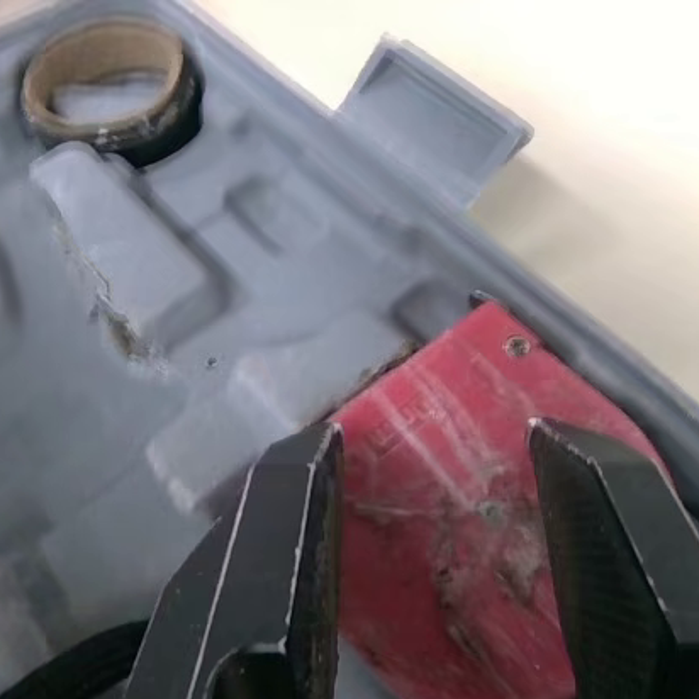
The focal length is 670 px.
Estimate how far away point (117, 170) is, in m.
0.14
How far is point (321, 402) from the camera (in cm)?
11.4
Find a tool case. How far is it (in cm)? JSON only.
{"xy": [29, 462], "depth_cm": 11.9}
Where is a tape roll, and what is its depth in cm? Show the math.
Pixel: (117, 46)
Opposite edges: (25, 68), (199, 105)
Size in pixels = √((199 − 25)² + (105 − 68)²) = 178 px
True size ≈ 4.2 cm
Depth = focal length × true size / size in pixels = 670 × 4.2 / 178 = 15.8 cm
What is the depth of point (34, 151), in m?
0.15
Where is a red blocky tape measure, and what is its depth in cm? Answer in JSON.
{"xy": [448, 603], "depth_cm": 9.5}
